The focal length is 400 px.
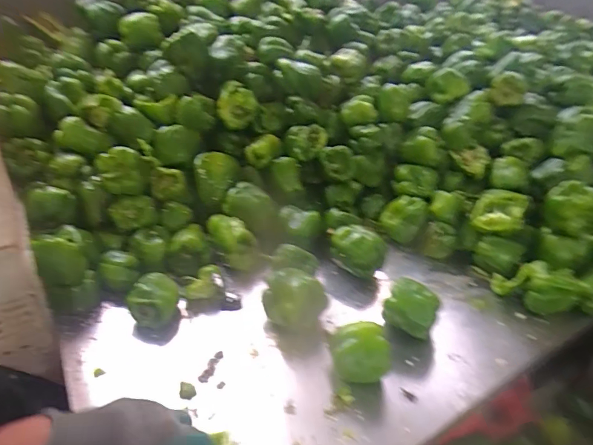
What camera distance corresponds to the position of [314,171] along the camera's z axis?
0.861m

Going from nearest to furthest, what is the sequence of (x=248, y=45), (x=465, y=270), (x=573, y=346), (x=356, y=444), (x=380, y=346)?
(x=356, y=444)
(x=380, y=346)
(x=465, y=270)
(x=248, y=45)
(x=573, y=346)

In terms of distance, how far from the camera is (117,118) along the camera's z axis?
0.800 m

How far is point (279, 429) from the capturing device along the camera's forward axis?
0.513 metres

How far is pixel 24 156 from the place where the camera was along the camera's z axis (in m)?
0.751

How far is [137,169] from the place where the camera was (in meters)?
0.738

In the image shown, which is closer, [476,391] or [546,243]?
[476,391]

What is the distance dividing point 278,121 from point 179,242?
0.363m

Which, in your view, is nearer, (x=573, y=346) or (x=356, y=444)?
(x=356, y=444)

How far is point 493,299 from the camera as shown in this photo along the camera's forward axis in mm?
736

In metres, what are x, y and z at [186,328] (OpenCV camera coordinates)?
(-0.185, 0.178, 0.666)

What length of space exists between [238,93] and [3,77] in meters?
0.459

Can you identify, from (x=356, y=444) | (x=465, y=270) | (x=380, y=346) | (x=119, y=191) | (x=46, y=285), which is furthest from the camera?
(x=465, y=270)

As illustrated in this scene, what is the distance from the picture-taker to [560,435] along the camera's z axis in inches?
34.21

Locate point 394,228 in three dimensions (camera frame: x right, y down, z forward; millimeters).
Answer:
(210, 14, 854)

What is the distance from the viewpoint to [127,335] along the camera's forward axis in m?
0.633

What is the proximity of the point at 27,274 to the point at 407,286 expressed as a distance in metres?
0.581

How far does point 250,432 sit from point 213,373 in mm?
107

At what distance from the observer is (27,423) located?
0.352 metres

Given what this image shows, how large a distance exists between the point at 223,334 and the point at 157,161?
0.363 m

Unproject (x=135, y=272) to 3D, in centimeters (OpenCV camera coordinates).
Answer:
(-28.1, 8.7, 69.7)

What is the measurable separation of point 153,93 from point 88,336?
483 millimetres
